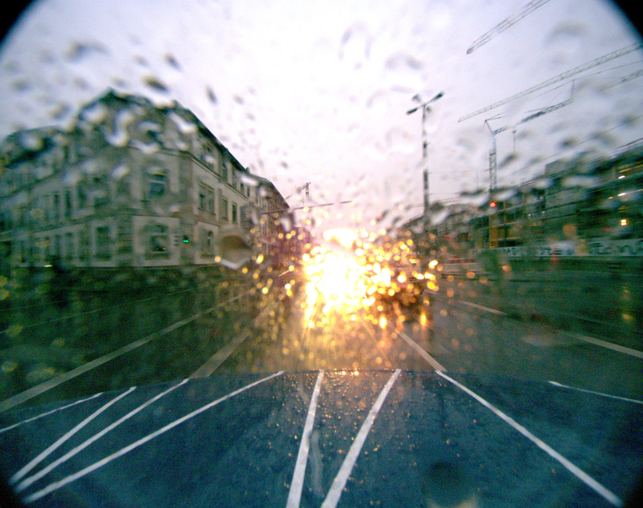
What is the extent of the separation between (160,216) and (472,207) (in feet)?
262

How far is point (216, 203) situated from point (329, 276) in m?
12.5

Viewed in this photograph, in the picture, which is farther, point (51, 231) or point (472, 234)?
point (51, 231)

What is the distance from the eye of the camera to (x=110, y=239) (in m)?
15.3

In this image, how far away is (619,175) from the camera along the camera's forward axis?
35148mm

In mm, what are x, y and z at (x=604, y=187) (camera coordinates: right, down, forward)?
(46094, -11343, 36910)

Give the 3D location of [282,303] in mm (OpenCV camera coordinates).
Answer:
(-1487, 1725, 8333)

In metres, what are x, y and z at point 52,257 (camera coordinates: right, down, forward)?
(-24.21, 0.08, 20.23)

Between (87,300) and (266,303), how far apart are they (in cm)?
1776

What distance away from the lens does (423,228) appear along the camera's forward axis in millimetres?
16064

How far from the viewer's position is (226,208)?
76.4 ft

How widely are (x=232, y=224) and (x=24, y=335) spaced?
20.1 metres

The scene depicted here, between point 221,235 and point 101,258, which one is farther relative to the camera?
point 221,235

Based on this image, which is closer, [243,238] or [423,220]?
[423,220]

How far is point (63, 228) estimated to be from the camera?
19.5 m

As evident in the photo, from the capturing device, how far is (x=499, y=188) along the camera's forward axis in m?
62.4

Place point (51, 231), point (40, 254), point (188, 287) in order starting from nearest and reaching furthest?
point (188, 287)
point (51, 231)
point (40, 254)

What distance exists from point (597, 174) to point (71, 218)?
70149mm

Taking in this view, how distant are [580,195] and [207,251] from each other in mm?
61286

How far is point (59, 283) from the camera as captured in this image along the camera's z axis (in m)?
16.2

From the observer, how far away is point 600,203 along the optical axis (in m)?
40.6

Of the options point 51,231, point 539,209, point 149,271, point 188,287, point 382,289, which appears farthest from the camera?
point 539,209

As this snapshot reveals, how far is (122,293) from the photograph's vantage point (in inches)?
470
